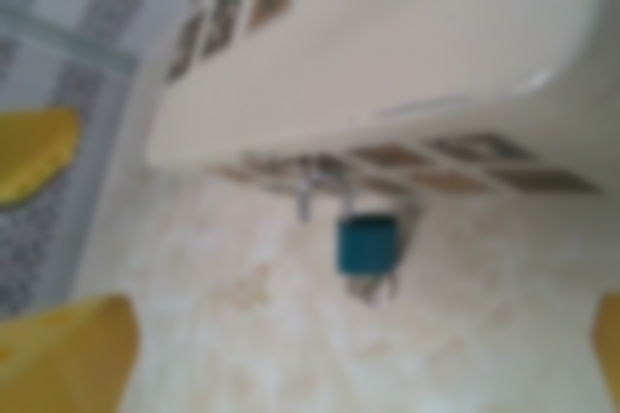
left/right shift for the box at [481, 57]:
right by 2.2cm
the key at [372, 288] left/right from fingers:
right by 0.4cm
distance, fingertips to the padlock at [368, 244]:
9.2cm
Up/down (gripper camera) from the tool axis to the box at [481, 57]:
up
